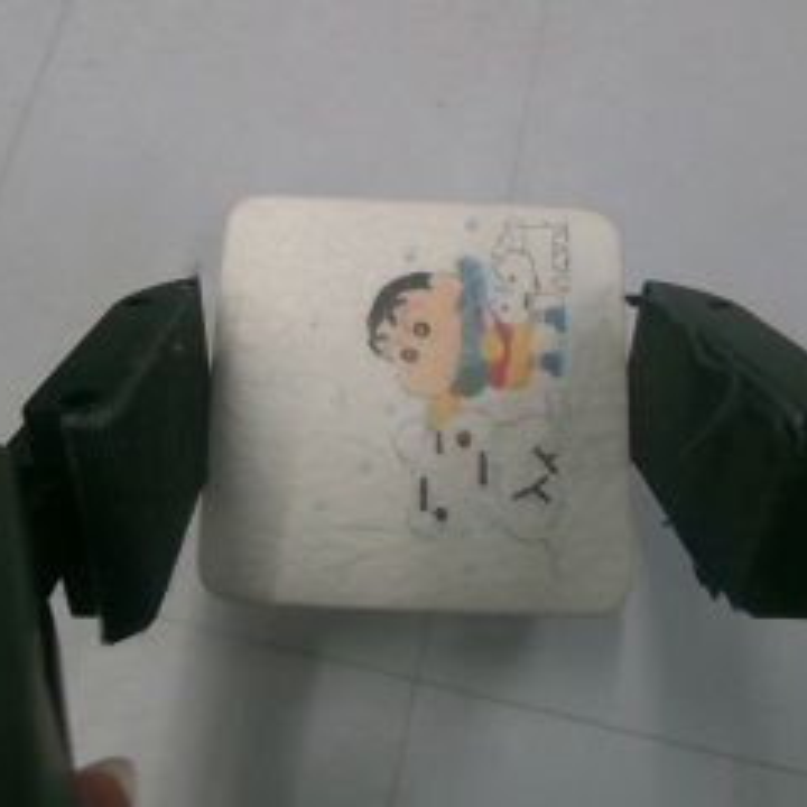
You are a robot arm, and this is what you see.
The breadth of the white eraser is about 6 centimeters.
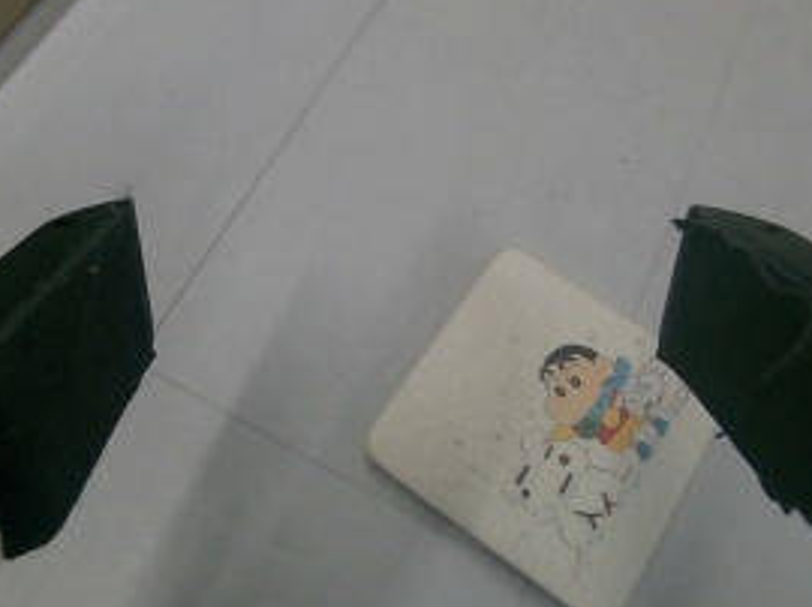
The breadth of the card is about 6 centimeters.
